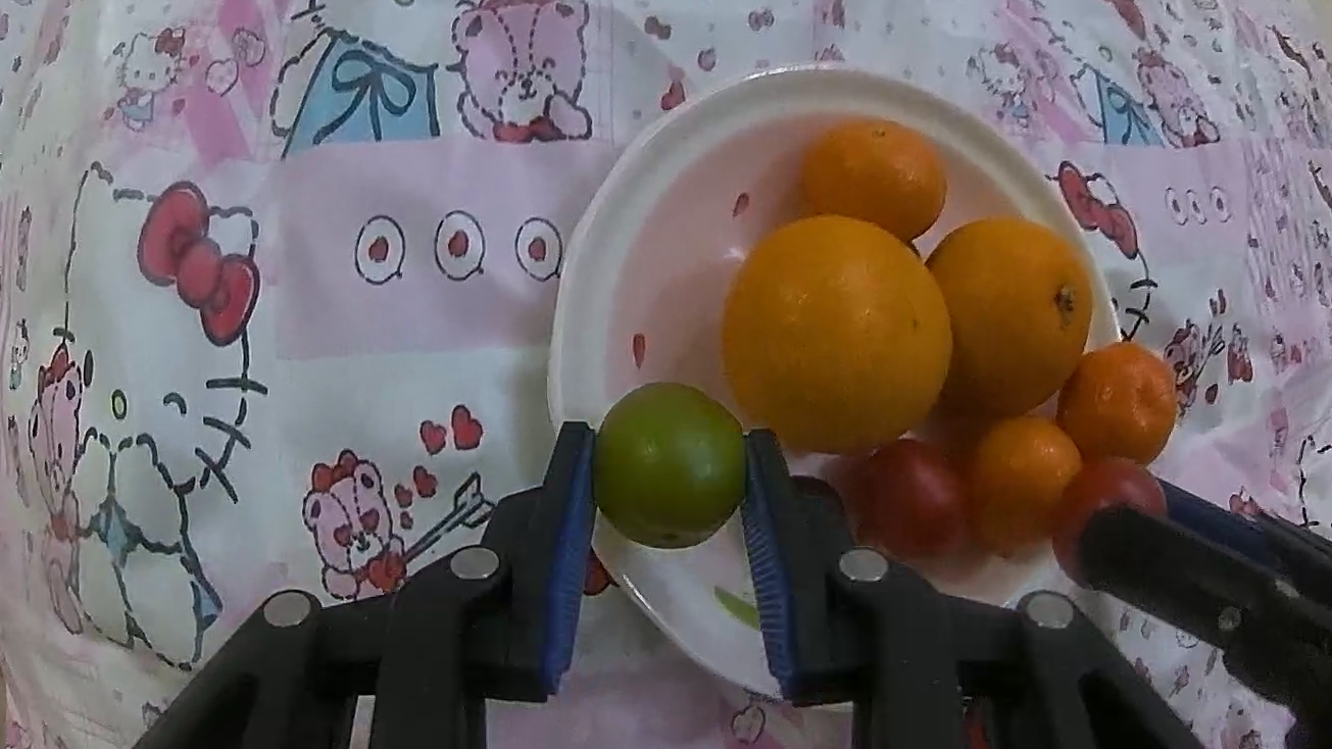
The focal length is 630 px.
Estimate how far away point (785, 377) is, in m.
0.142
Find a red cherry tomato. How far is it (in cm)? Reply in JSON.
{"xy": [1112, 481], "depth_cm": 11.5}
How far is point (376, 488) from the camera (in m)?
0.143
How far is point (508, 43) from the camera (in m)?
0.183
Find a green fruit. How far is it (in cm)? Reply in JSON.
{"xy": [670, 462], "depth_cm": 10.8}
